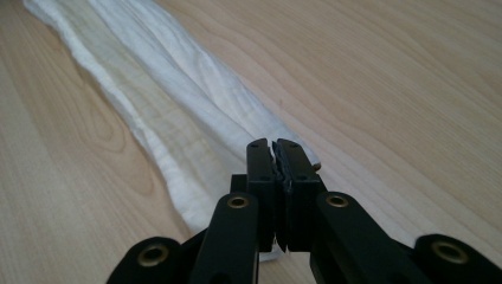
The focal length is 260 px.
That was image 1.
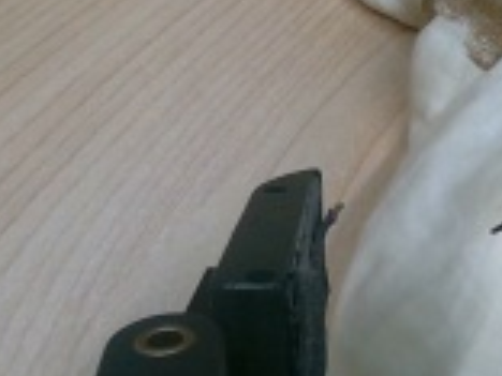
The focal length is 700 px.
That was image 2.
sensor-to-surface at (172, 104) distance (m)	0.168
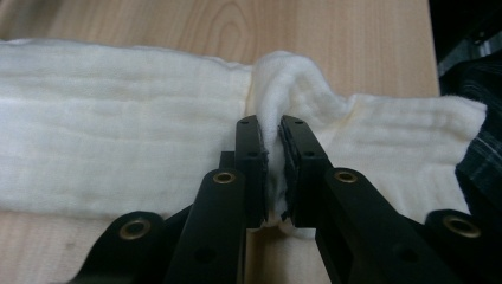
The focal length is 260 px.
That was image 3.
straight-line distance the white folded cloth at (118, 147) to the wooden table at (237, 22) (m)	0.086
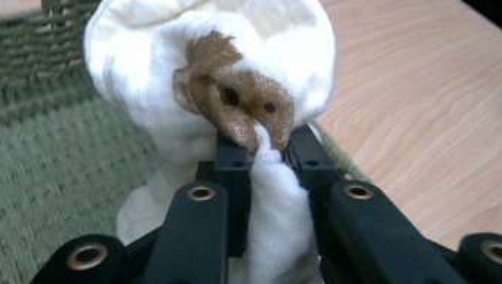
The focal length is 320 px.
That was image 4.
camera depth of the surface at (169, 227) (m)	0.064
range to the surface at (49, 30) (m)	0.262
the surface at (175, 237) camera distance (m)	0.061
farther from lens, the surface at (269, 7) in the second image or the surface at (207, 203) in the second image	surface at (269, 7) in the second image
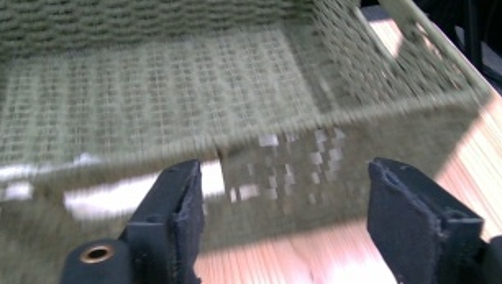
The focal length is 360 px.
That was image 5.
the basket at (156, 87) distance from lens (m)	0.361
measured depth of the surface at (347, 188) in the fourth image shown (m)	0.079
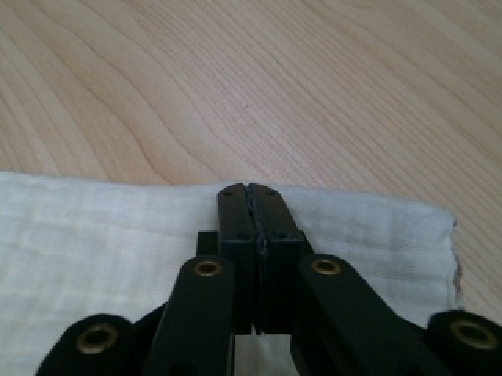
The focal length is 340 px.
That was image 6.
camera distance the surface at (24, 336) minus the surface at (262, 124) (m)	-0.037
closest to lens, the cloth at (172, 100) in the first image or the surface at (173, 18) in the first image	cloth at (172, 100) in the first image
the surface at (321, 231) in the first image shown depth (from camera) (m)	0.066
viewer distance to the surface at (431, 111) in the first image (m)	0.175
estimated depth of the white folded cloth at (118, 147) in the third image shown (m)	0.092
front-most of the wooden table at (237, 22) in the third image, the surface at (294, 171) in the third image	surface at (294, 171) in the third image
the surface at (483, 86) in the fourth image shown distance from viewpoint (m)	0.454
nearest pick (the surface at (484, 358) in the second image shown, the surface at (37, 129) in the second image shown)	surface at (484, 358) in the second image shown
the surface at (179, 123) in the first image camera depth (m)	0.169
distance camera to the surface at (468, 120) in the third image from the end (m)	0.404
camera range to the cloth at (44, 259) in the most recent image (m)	0.110
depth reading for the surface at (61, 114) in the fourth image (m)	0.276
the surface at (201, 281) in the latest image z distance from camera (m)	0.064
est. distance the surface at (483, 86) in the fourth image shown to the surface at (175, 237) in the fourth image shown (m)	0.524
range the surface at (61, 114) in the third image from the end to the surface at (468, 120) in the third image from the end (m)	0.453
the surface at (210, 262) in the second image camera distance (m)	0.148
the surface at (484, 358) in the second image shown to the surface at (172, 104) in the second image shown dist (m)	0.090
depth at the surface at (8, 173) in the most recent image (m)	0.122
